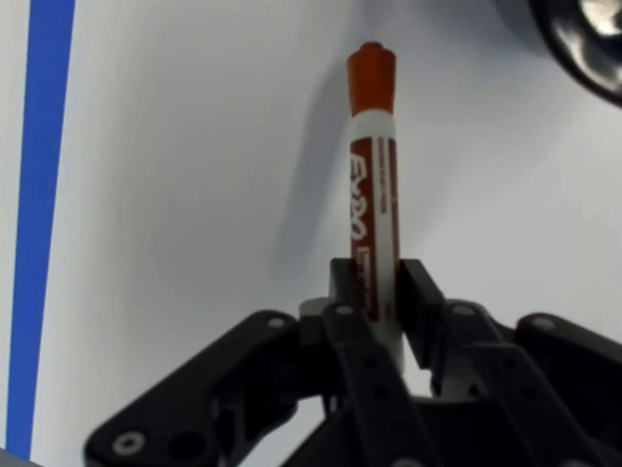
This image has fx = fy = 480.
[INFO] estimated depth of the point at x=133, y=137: 24.5 cm
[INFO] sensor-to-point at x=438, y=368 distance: 13.0 cm
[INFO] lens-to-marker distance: 16.7 cm
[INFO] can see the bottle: no
